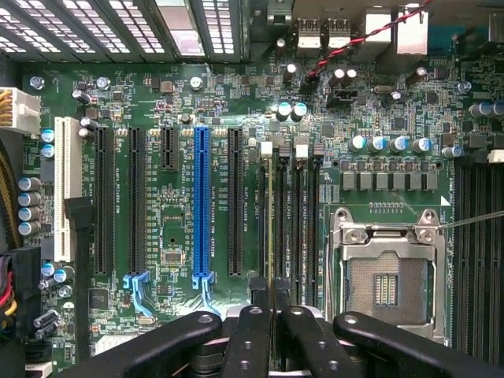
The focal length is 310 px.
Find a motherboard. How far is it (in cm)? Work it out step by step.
Pixel: (224, 176)
Edges: (38, 217), (454, 207)
Size in pixels = √((454 − 38)² + (217 − 207)²) = 416 px
Physical size ≈ 26.5 cm
Depth = focal length × physical size ÷ size in pixels = 310 × 26.5 ÷ 416 = 19.7 cm
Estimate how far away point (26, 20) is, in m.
0.147
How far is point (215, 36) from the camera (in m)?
0.163
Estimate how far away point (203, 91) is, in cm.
19.5
